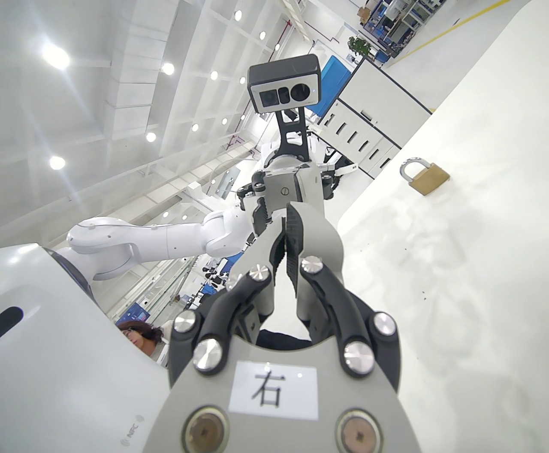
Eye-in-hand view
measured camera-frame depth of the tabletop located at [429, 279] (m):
0.22
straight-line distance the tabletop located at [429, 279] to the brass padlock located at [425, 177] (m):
0.15
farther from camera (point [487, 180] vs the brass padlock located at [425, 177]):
brass padlock located at [425, 177]
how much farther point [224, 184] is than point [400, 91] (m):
4.31
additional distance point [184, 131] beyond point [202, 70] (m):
0.66
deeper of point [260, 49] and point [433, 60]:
point [260, 49]
